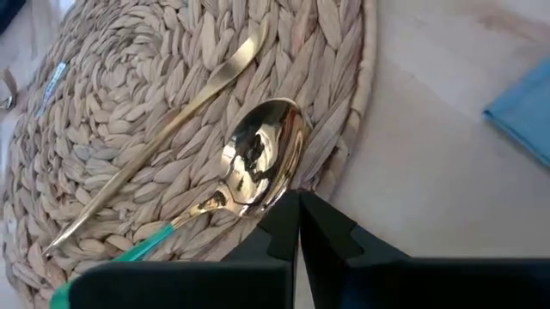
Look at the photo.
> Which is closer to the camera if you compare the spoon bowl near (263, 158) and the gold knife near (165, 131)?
the spoon bowl
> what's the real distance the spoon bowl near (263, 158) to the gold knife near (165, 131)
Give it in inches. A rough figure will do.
approx. 3 inches
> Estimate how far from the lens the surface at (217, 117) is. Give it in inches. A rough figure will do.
approx. 6 inches
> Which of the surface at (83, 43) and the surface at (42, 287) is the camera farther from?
the surface at (83, 43)
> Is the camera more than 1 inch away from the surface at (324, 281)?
yes
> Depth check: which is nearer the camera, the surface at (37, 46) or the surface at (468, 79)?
the surface at (468, 79)
